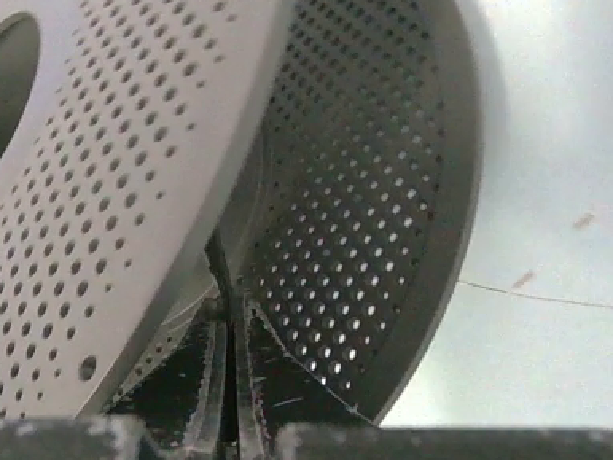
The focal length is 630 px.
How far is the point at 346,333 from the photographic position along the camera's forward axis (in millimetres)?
160

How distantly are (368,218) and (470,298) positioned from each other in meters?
0.034

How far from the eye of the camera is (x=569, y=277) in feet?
0.500

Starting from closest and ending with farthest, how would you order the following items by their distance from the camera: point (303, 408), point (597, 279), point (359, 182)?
1. point (303, 408)
2. point (597, 279)
3. point (359, 182)

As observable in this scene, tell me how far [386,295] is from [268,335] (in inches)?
1.97

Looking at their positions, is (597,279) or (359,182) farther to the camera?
(359,182)

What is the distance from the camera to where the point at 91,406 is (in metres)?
0.091

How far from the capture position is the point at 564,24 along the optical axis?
15.2 centimetres

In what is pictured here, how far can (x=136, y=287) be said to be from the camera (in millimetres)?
92

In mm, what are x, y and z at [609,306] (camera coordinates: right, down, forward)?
(68, 17, 147)

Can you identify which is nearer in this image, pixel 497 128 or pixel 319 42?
pixel 497 128

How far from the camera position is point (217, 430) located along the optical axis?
0.249ft

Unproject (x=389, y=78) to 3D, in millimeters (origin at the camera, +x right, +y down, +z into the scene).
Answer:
(22, -41, 172)

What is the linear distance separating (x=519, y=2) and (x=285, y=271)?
9.0cm

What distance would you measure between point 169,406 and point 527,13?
12.9 centimetres

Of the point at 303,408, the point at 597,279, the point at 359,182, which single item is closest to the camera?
the point at 303,408

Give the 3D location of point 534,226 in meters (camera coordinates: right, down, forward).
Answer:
(0.055, -0.001, 0.157)

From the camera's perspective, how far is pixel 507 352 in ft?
0.531

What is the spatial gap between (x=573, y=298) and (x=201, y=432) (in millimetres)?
109

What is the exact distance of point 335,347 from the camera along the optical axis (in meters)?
0.161

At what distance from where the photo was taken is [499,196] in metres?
0.162

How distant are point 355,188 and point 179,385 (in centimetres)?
9.2
